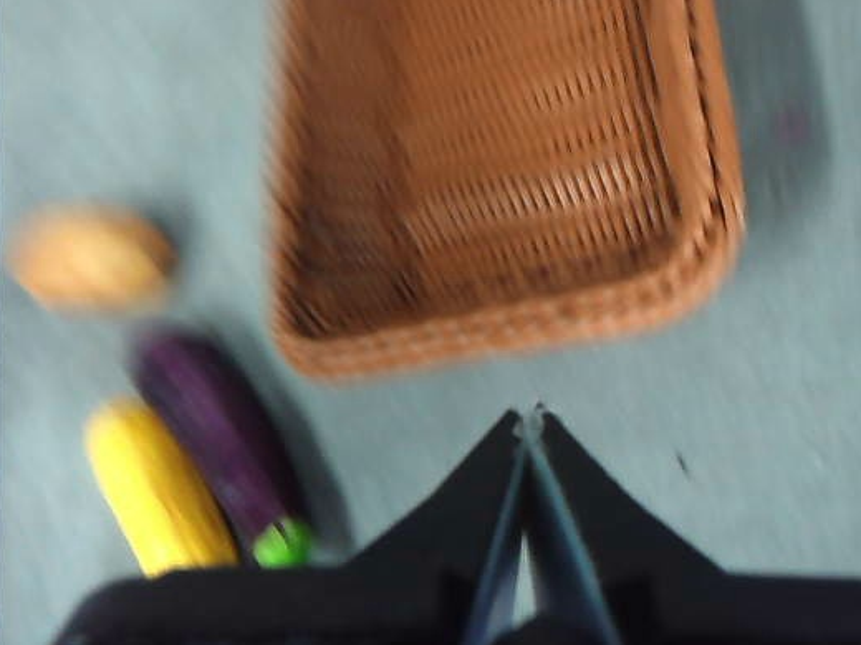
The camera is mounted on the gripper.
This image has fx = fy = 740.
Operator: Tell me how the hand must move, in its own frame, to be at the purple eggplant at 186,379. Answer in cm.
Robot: 17.6 centimeters to the left, 11.1 centimeters down, 22.1 centimeters forward.
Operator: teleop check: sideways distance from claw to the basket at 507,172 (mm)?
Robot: 12 millimeters to the left.
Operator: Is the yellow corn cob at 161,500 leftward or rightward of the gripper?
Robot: Left.
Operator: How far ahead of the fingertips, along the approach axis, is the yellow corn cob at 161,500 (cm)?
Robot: Approx. 17.7 centimeters.
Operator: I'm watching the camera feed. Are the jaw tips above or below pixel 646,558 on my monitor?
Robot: Above.
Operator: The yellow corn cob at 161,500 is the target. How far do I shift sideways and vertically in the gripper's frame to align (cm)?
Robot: 17.6 centimeters to the left, 15.2 centimeters down.
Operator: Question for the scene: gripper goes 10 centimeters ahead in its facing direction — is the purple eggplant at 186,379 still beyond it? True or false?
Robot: True.
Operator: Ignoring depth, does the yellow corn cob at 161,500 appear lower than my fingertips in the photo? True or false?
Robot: True.
